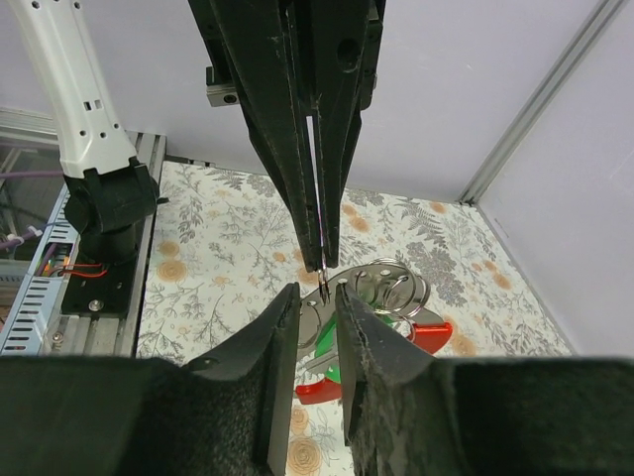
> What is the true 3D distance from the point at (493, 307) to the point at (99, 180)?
64.2 cm.
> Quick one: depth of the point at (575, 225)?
72.6 cm.
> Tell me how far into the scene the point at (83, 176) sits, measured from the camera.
38.9 cm.
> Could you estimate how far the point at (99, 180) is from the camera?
40.0 cm.
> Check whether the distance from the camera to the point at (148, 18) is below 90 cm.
Yes.
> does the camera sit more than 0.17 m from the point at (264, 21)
No.
